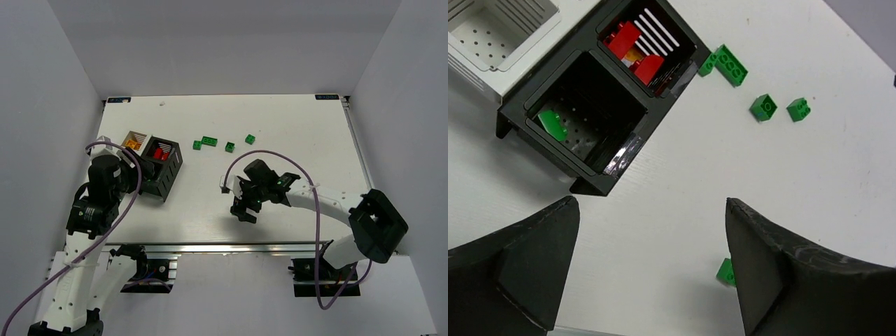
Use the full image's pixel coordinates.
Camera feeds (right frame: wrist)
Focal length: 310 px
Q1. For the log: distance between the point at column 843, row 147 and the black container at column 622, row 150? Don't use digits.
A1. Fifty-six centimetres.

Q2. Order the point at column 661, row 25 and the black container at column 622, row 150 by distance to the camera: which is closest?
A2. The black container at column 622, row 150.

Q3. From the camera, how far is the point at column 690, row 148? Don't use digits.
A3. Forty-six centimetres.

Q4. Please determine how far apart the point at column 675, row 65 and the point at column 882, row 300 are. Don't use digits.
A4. Thirty-two centimetres.

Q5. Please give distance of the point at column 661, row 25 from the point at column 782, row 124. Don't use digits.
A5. Thirty-three centimetres.

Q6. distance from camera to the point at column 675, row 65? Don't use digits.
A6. Thirty-four centimetres.

